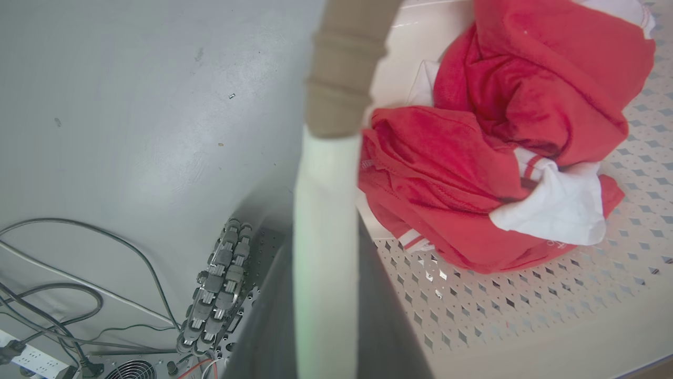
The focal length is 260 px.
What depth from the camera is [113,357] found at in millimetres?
527

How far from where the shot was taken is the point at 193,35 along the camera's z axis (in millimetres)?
349

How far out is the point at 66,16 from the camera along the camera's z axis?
32.4 centimetres

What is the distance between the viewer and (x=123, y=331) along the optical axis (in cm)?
51.2

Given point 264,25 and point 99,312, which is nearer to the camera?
point 264,25

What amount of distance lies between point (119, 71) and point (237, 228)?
0.907ft

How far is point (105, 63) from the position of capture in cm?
34.6

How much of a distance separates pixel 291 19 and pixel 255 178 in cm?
24.4

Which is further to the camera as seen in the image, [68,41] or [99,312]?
[99,312]

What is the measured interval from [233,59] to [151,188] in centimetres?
24.5

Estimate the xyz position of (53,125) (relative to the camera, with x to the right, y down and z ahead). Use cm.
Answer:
(-41.7, -8.2, 35.9)

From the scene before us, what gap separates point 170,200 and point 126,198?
0.07 m

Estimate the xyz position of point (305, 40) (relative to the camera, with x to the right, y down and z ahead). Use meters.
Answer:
(-0.044, -0.200, 0.367)

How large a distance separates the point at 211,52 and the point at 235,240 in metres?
0.26

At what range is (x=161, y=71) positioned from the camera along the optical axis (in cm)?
35.7

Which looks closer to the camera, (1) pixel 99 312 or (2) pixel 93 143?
(2) pixel 93 143

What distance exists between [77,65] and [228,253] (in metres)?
0.34

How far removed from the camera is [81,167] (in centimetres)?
38.3

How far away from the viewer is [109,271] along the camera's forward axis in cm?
45.3

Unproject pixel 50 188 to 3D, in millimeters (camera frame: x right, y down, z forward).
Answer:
(-455, 12, 387)

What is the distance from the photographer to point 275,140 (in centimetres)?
41.3
